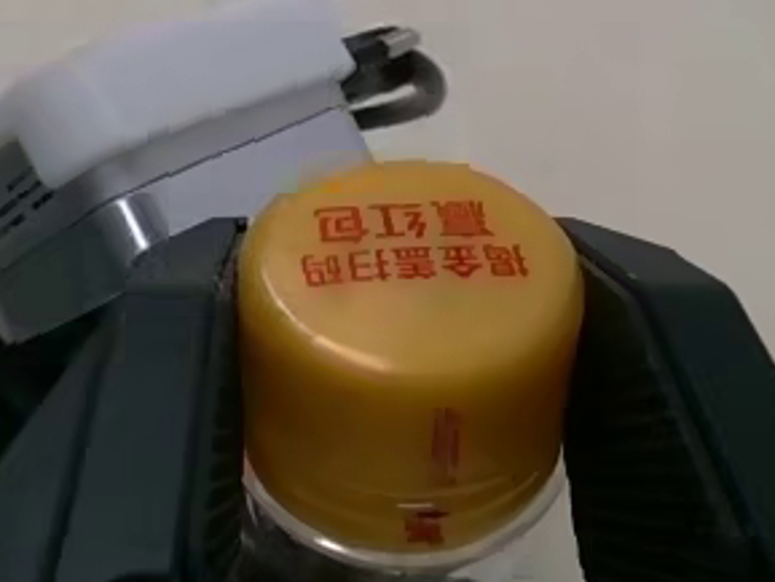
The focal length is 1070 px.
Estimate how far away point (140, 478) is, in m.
0.064
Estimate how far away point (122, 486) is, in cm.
6.3
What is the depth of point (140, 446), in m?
0.066
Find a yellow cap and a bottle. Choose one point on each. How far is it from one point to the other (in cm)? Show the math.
Yellow cap: at (408, 291), depth ≈ 8.3 cm
Bottle: at (379, 577), depth ≈ 9.0 cm
Gap across the image ≈ 2.6 cm
Depth gap = 9.0 - 8.3 = 0.7 cm
Total distance = sqrt(gap across the image^2 + depth gap^2) = sqrt(2.6^2 + 0.7^2) = 2.7 cm
